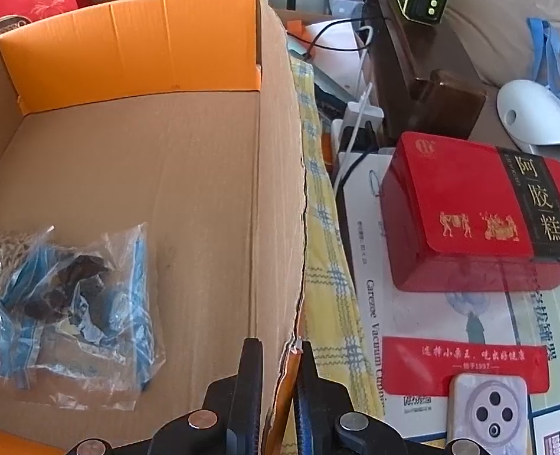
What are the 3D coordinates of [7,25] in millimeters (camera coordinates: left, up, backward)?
(497, 389, -451)

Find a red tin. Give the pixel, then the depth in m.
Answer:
(484, 212), 0.249 m

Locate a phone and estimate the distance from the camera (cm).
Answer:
(491, 409), 22.2 cm

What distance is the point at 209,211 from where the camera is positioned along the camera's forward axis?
0.221 meters

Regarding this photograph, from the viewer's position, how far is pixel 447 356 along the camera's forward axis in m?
0.258

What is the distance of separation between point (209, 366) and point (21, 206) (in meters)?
0.187

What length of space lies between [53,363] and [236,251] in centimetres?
12.5

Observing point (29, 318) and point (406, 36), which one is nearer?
point (29, 318)

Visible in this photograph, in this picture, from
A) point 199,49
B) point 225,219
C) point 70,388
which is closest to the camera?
point 70,388

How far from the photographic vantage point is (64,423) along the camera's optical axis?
0.147 metres

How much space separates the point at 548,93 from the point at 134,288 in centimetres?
73.2

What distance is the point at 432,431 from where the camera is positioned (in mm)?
225

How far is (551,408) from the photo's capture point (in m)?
0.230

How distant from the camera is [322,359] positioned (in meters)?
0.177

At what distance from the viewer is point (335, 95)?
1.842ft

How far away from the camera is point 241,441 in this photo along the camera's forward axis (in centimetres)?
7.1

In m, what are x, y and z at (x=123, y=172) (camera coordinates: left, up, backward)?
(0.110, 0.041, -0.238)

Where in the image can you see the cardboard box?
[277,195]

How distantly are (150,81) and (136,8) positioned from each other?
68 mm
